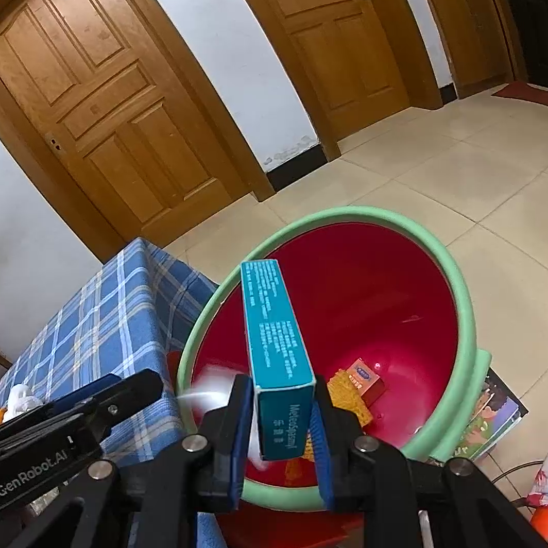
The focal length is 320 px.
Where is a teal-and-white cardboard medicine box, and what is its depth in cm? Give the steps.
Pixel: (277, 348)
Endpoints: (249, 362), (308, 355)
Span in the image = sqrt((308 - 249)^2 + (362 - 355)^2) = 59 px
Physical span: about 2.0 cm
Distance = focal length * physical span / span in the image = 320 * 2.0 / 59 = 10.8 cm
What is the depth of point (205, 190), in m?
1.710
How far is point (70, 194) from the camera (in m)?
1.326
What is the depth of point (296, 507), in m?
0.156
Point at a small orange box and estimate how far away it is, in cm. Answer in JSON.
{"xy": [367, 379], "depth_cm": 39.3}
